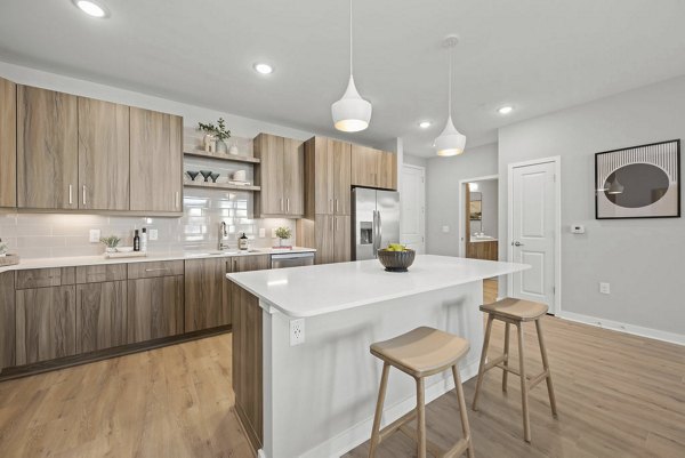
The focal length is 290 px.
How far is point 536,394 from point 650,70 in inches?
126

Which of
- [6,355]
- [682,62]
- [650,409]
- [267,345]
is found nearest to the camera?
[267,345]

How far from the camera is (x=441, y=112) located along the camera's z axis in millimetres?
3742

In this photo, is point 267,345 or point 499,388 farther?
point 499,388

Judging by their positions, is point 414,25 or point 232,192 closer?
point 414,25

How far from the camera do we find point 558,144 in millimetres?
3693

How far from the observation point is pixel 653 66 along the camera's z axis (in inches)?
105

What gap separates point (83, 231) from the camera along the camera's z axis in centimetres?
292

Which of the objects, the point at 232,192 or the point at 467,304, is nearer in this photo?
the point at 467,304

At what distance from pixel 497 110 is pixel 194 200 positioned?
3.94 m

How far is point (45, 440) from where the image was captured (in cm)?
161

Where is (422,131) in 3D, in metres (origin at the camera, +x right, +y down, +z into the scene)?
(1.27, -1.53, 4.50)

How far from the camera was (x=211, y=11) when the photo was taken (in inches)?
77.8

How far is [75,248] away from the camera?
9.45ft

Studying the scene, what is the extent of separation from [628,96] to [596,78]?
661mm

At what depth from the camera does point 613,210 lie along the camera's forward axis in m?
3.25

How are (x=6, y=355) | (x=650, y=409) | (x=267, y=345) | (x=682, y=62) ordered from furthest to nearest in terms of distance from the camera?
1. (x=682, y=62)
2. (x=6, y=355)
3. (x=650, y=409)
4. (x=267, y=345)

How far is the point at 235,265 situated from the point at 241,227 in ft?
2.49

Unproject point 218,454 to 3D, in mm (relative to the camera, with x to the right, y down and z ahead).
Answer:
(-656, 1191, 1517)

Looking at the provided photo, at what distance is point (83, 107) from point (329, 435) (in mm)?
3379

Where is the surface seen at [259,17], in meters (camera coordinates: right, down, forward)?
(-0.59, -1.50, 2.03)

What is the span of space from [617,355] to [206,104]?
197 inches

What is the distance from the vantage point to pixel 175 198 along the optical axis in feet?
10.2
